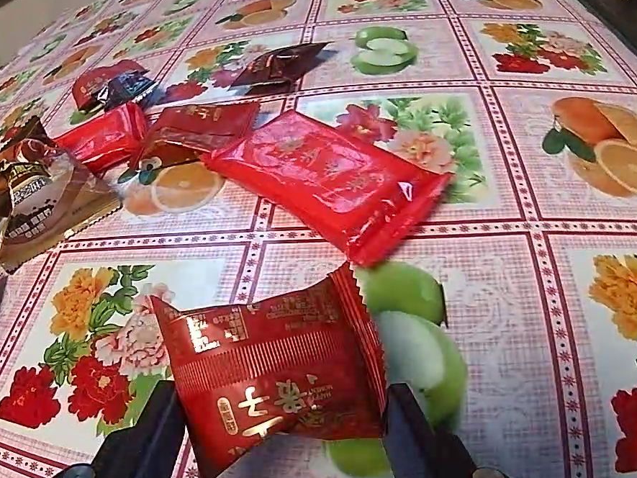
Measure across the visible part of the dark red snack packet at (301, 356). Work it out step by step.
Real size ≈ 5.2 cm
Endpoints: (177, 391), (376, 336)
Size in the image = √((376 − 177)² + (391 − 336)²) = 206 px
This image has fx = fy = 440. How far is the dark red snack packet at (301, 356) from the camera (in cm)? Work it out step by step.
Depth = focal length × real size ÷ size in the image = 440 × 5.2 ÷ 206 = 11.1 cm
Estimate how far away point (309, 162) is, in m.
0.189
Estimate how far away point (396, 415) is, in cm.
9.7
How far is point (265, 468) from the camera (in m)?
0.118
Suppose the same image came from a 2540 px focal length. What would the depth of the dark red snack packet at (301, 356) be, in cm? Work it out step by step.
Depth = focal length × real size ÷ size in the image = 2540 × 5.2 ÷ 206 = 64.1 cm
